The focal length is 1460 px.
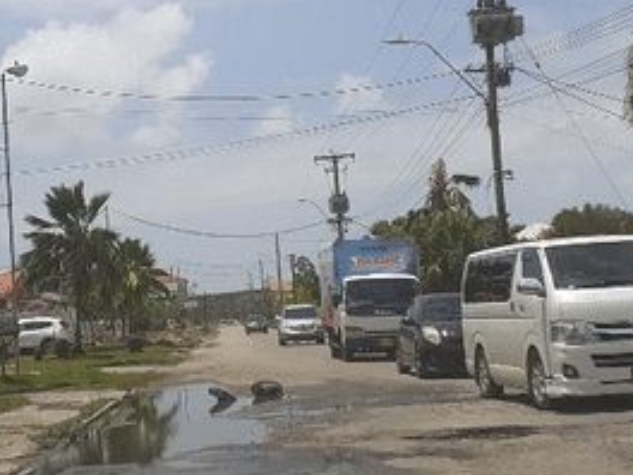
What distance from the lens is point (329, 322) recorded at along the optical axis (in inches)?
1760

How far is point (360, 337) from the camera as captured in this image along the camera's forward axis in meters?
37.1

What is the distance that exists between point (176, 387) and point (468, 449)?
16.5 metres

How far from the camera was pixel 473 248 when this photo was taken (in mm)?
58929

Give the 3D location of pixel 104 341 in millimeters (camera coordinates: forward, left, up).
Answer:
(73200, 10688, -5255)

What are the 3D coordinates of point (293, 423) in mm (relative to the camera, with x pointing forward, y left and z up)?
(18732, 296, -2376)

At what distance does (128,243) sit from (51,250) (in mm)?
16047

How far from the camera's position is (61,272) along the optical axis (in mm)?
55981

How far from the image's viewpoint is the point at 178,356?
5257 centimetres

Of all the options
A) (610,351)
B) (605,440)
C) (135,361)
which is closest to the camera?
(605,440)

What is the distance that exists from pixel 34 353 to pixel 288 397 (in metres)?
33.9

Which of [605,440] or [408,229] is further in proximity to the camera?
[408,229]

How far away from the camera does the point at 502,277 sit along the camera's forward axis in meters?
19.5

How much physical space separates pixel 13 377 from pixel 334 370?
7.88m

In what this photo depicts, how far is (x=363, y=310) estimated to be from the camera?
37212 millimetres

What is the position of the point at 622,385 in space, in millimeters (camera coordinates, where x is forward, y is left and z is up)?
(16701, -3427, -1658)

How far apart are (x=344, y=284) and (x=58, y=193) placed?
20.8 metres

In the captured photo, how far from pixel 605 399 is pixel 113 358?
34635 millimetres

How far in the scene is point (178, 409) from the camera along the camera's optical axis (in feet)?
77.2

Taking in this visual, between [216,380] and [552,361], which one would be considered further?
[216,380]

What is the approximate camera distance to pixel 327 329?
46496 millimetres

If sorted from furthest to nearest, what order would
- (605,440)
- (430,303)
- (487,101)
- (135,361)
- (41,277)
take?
1. (41,277)
2. (135,361)
3. (487,101)
4. (430,303)
5. (605,440)

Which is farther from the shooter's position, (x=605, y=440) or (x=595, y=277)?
(x=595, y=277)
